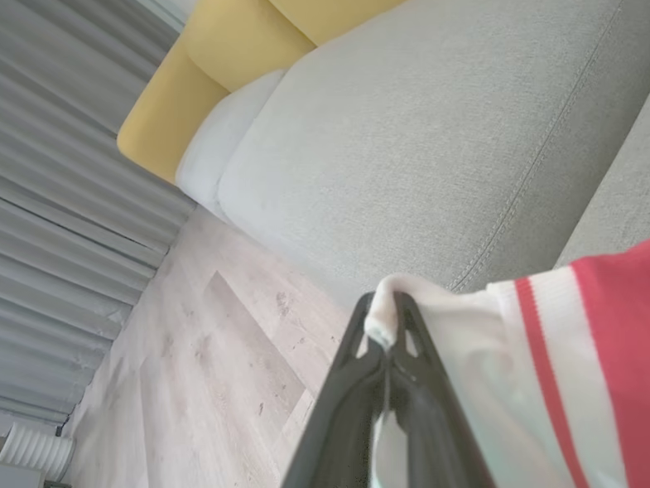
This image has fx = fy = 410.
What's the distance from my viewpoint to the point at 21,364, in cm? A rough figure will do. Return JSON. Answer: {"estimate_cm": 298}
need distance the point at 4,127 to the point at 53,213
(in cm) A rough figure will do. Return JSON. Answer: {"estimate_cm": 57}
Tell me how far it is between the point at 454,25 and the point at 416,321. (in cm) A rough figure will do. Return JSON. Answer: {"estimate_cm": 57}
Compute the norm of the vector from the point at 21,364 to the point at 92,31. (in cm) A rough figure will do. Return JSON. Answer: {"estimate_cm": 228}
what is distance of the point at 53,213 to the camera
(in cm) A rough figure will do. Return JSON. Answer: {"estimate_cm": 294}
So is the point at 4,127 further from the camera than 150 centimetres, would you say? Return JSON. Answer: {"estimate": true}
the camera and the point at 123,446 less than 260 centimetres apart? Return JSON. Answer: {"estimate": true}
